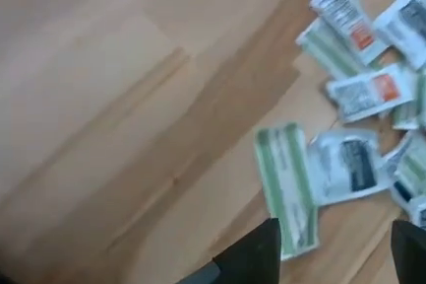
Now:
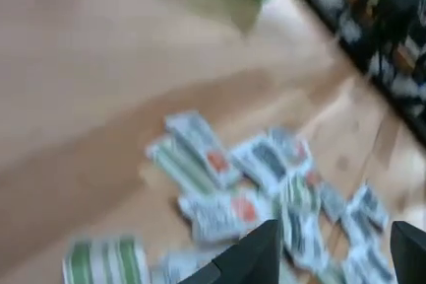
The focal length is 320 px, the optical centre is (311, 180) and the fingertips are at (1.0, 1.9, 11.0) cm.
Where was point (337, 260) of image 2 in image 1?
out of view
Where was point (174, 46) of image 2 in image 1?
out of view
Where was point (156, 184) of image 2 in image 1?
[308, 71]
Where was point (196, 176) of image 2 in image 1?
[341, 57]
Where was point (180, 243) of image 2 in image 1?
[329, 123]
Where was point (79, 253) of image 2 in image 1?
[263, 138]
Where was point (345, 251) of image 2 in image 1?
out of view
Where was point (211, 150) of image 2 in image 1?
[355, 25]
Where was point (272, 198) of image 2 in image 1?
[417, 70]
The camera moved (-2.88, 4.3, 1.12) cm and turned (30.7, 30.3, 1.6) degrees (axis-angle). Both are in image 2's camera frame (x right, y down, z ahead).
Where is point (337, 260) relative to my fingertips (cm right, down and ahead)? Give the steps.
Match in image 1: out of view, so can't triangulate
Depth by eye ≈ 27.3 cm
Right of the camera = (x - centre x) × depth / focal length = (337 - 311) × 27.3 / 320 = 2.2 cm
Down from the camera = (y - centre y) × depth / focal length = (260 - 180) × 27.3 / 320 = 6.8 cm
Offset = (right, down, depth) - fingertips = (2.2, 6.8, 27.3) - (1.0, 1.9, 11.0) = (1.2, 4.9, 16.3) cm
If I closed now, would that point be between the fingertips? no
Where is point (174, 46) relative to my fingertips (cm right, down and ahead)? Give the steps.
Match in image 1: out of view, so can't triangulate
Depth by eye ≈ 26.9 cm
Right of the camera ≈ -11.7 cm
Down from the camera ≈ -11.3 cm
Offset = (right, down, depth) - fingertips = (-11.7, -11.3, 26.9) - (1.0, 1.9, 11.0) = (-12.7, -13.2, 15.9) cm
If I closed now, would that point be between the fingertips? no
